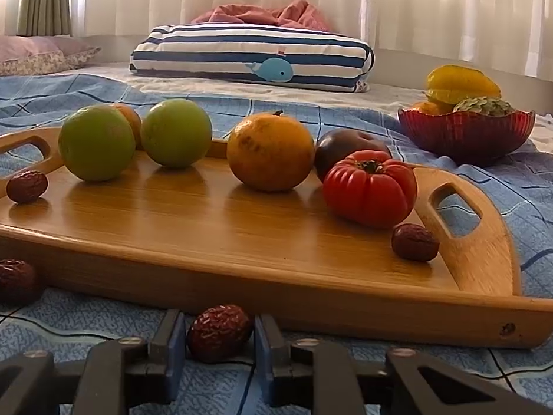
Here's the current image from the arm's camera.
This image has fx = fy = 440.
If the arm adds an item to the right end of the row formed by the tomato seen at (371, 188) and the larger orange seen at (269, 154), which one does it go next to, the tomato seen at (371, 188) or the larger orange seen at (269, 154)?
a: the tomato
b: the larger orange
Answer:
a
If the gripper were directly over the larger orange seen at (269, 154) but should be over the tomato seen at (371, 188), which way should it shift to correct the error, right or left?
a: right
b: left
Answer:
a
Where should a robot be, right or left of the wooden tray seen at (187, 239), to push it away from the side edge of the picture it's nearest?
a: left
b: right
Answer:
a
